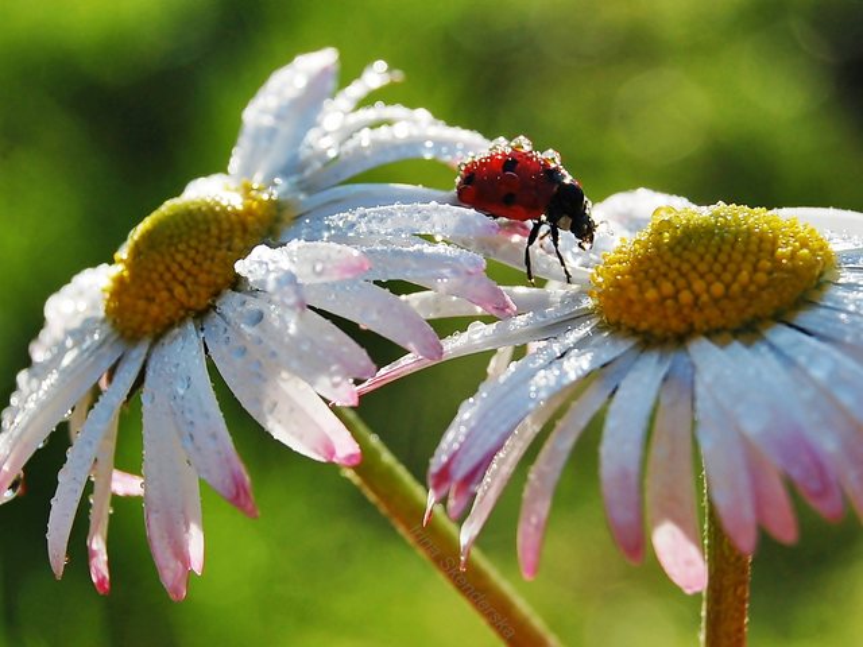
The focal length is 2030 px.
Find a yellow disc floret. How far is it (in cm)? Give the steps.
Position in the image: (707, 271)
Opposite edges: (591, 293), (828, 250)
Apparent size = sqrt((828 - 591)^2 + (293 - 250)^2) = 241 px
Real size ≈ 1.0 cm
Distance from the camera = focal length * real size / apparent size = 2030 * 1.0 / 241 = 8.4 cm
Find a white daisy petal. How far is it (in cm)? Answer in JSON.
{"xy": [676, 483], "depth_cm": 7.7}
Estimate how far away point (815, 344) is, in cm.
7.9
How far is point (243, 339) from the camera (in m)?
0.087
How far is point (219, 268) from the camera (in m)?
0.094
